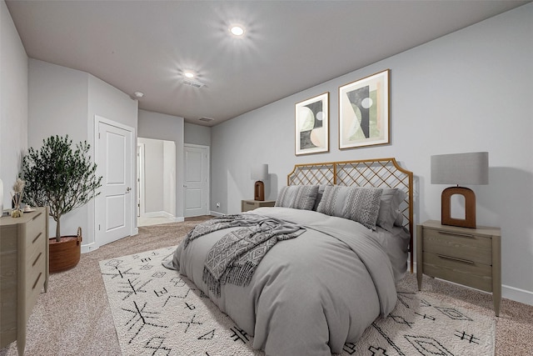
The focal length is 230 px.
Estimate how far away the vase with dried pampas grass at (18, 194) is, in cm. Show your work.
Edges: (19, 177), (16, 217)
True span ~ 31.1 cm
Span in the image = sqrt((19 - 16)**2 + (217 - 177)**2) = 40 px
Distance = focal length * true span / span in the image = 230 * 31.1 / 40 = 178.8 cm
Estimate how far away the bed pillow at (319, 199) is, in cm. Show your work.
Edges: (322, 184), (313, 210)
True span ~ 38.4 cm
Span in the image = sqrt((322 - 313)**2 + (210 - 184)**2) = 28 px
Distance = focal length * true span / span in the image = 230 * 38.4 / 28 = 315.4 cm
